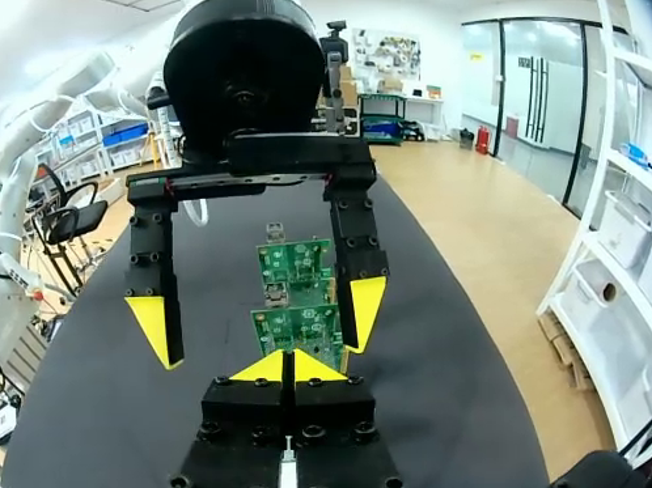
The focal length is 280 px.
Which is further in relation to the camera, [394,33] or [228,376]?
[394,33]

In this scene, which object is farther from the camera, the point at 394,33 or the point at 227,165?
the point at 394,33

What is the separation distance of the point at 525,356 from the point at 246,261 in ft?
4.429

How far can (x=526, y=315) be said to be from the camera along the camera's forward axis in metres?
1.210

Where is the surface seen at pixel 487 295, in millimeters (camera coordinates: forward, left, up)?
(1373, -930, -279)

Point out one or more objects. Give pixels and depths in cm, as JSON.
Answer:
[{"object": "cards", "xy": [300, 323], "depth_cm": 19.1}]

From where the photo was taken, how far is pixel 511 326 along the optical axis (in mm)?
1171

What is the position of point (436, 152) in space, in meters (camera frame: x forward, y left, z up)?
(3.495, -1.550, 1.272)

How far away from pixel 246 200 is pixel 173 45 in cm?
59.1

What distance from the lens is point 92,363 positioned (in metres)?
0.262

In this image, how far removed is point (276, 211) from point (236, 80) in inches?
19.98

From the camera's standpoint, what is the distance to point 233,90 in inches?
3.86

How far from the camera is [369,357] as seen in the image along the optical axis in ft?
0.986

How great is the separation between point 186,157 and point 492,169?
3.816m

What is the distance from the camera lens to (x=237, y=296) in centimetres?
38.8

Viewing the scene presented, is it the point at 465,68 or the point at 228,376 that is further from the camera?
the point at 465,68

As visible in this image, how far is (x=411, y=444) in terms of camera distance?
0.685 ft

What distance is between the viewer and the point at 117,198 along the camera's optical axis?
2648 millimetres
